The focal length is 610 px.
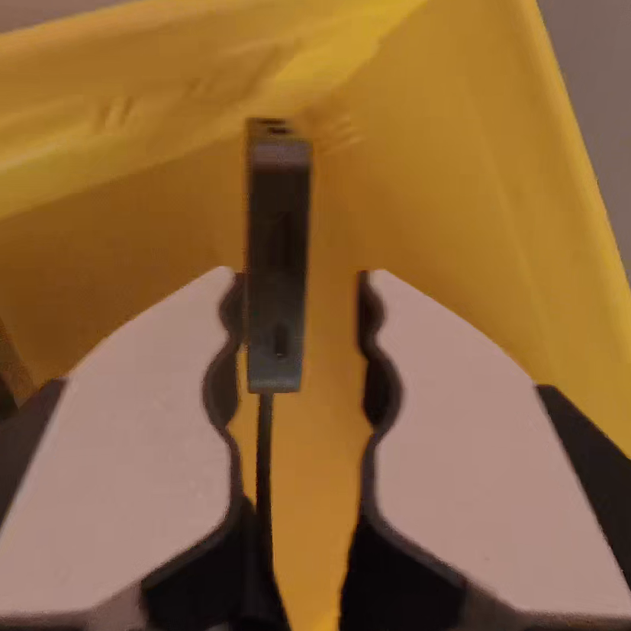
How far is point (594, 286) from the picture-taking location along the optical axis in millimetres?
164

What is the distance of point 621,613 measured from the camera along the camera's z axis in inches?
2.53

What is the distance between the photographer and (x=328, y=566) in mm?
243

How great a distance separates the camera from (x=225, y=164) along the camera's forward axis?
0.225 metres

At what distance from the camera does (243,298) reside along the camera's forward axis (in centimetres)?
12.4

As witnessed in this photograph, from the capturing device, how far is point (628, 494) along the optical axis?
78 millimetres

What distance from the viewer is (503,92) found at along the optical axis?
0.159m

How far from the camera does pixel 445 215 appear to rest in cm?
19.7

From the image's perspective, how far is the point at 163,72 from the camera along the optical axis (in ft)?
0.454
